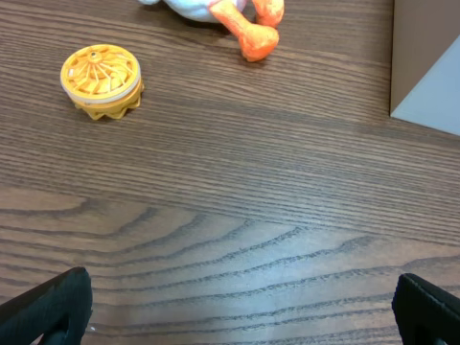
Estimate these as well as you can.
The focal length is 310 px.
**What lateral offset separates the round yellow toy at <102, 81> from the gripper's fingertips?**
From here, 9.3 centimeters left.

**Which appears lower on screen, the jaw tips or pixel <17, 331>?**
Pixel <17, 331> is lower in the photo.

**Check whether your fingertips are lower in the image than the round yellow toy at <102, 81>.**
Yes.

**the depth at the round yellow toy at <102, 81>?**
20.2 centimeters from the camera.

